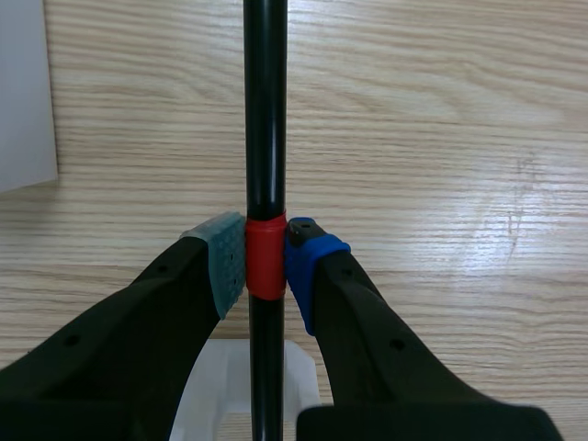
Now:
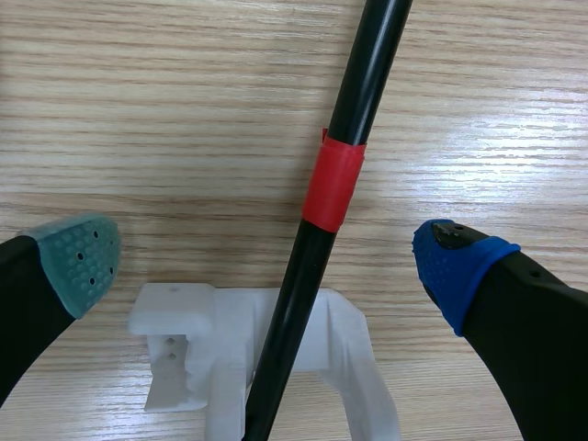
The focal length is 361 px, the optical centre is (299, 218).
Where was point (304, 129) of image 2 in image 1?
hidden
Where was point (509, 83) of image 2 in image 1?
[409, 185]
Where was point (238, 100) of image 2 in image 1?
[217, 201]
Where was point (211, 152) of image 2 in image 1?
hidden
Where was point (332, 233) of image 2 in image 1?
[279, 293]
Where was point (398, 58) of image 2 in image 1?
[327, 171]
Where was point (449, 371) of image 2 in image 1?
hidden
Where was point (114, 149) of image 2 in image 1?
[129, 234]
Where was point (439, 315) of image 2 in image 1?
hidden
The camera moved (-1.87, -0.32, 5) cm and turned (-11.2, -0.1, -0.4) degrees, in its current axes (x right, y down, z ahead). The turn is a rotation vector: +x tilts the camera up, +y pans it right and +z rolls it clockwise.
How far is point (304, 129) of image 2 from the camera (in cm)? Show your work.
Same point in image 1: hidden, so can't triangulate
Depth ≈ 12.7 cm
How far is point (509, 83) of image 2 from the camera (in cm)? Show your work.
Same point in image 1: (409, 185)
Lens distortion: small
Without the rotation = (409, 185) rotated by (11.2, 0.1, 0.4) degrees = (414, 112)
Disparity in x = 414 - 509 = -95 px
Pixels from centre = 414 - 299 = 115 px
Depth = (focal length * move right - pixels from centre * move ahead) / disparity = (361 * (-1.87) - 115 * 5) / (-95) = (-675.07 - 575) / (-95) = -1250.07 / (-95) = 13.2 cm
